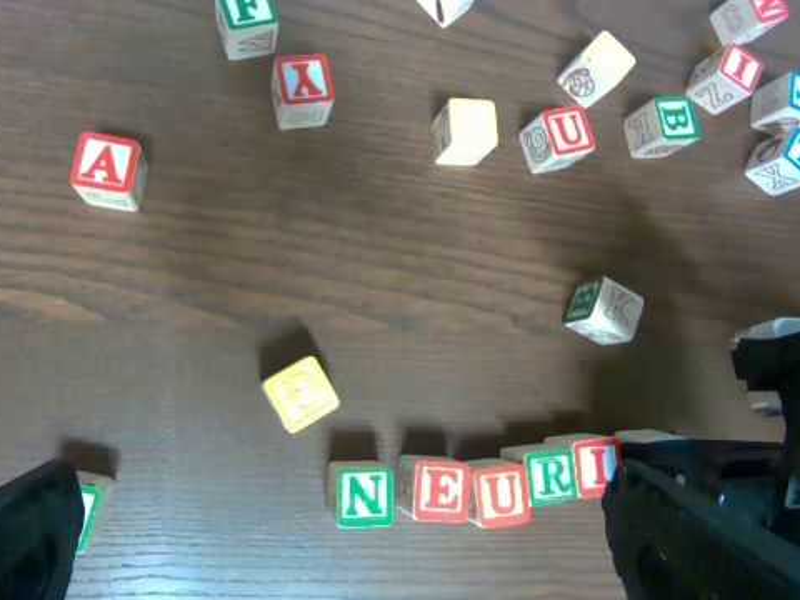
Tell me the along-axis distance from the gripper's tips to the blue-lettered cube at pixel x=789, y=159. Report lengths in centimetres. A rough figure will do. 30 cm
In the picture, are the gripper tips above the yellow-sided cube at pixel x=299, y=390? no
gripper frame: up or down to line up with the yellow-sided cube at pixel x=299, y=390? down
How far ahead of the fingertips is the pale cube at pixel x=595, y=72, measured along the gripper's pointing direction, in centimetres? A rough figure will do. 31 cm
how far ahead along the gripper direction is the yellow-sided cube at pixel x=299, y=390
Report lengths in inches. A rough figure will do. 6 in
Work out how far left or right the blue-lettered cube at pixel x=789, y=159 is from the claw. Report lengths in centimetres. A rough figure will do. 31 cm to the right
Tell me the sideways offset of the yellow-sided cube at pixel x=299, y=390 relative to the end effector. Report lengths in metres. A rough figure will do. 0.02 m to the left
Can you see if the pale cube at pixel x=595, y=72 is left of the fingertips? no
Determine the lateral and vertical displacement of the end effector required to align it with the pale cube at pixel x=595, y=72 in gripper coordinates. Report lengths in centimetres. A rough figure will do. 17 cm to the right, 5 cm up
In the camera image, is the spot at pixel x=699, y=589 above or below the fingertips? below
